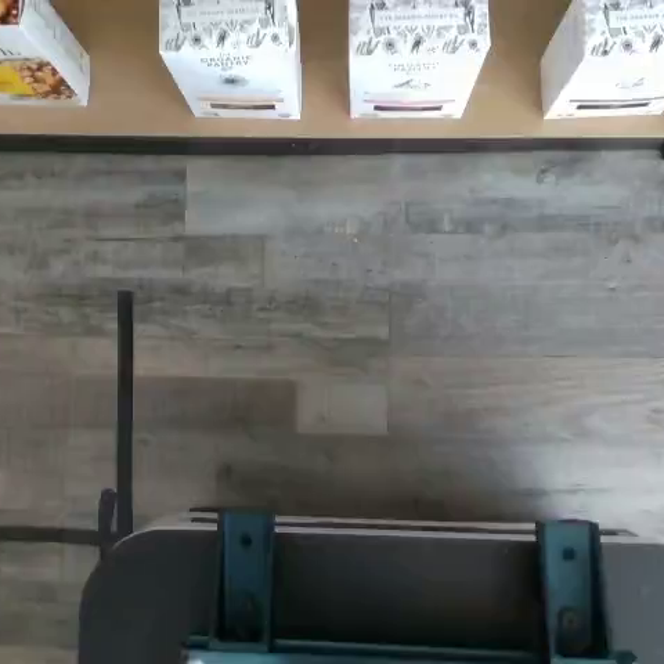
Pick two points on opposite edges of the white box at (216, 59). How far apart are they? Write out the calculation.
Actual size ≈ 12.6 cm
Endpoints: (163, 59), (299, 59)
Apparent size = 299 - 163 = 136 px
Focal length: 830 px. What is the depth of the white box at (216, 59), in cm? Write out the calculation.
Depth = focal length * actual size / apparent size = 830 * 12.6 / 136 = 76.9 cm
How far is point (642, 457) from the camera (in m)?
0.931
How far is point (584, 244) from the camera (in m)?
0.952
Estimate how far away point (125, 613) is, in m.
0.657
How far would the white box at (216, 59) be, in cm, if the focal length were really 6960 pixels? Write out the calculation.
Depth = focal length * actual size / apparent size = 6960 * 12.6 / 136 = 644.8 cm
